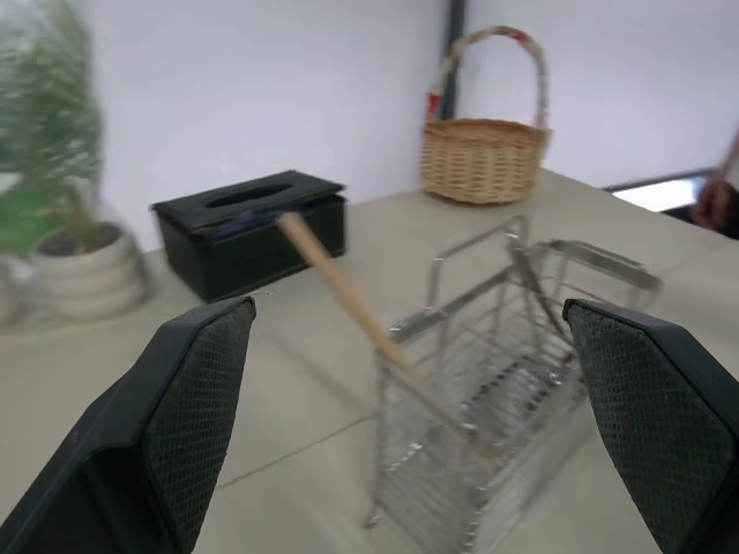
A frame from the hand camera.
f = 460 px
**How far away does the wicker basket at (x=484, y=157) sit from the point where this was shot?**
roughly 67.4 cm

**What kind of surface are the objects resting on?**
They are resting on a pale beige tabletop or counter.

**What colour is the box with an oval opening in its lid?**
The box is black.

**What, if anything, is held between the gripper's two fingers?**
Nothing is held; the gripper's fingers are open and empty.

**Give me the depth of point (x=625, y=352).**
roughly 8.0 cm

